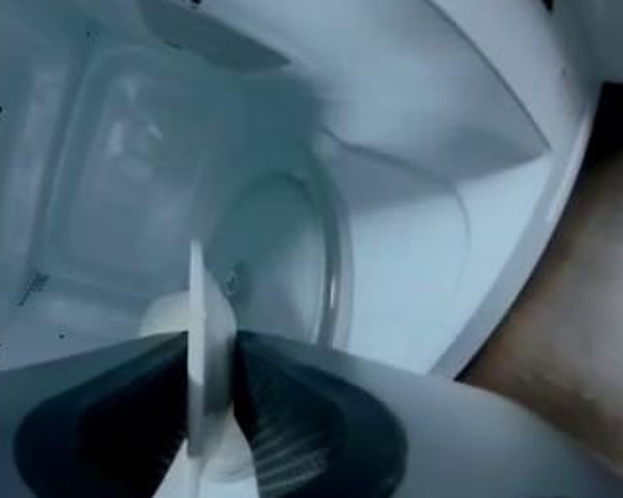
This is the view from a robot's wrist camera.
**Which is further into the scene, point (356,163) or point (242,347)?
(A) point (242,347)
(B) point (356,163)**
B

**Which is further into the scene, point (316,322) or point (455,250)?
(A) point (455,250)
(B) point (316,322)**
B

**Which is further into the scene, point (8,324) or point (335,247)?
(A) point (8,324)
(B) point (335,247)**
A

**Estimate the camera's range to point (380,316).
(A) 11.7 centimeters
(B) 1.7 centimeters
(C) 3.2 centimeters
(D) 6.1 centimeters**
A

